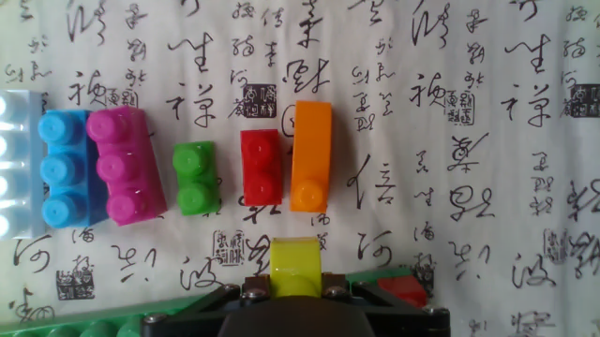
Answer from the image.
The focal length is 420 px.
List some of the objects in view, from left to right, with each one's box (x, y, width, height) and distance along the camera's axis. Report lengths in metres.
- blue toy block: [0, 90, 46, 151]; 0.347 m
- blue toy block: [38, 110, 70, 118]; 0.334 m
- magenta toy block: [86, 106, 81, 120]; 0.321 m
- green toy block: [172, 141, 48, 74]; 0.339 m
- red toy block: [240, 129, 42, 77]; 0.323 m
- orange toy block: [290, 101, 42, 112]; 0.342 m
- green toy block: [346, 268, 66, 19]; 0.371 m
- red toy block: [377, 275, 50, 33]; 0.332 m

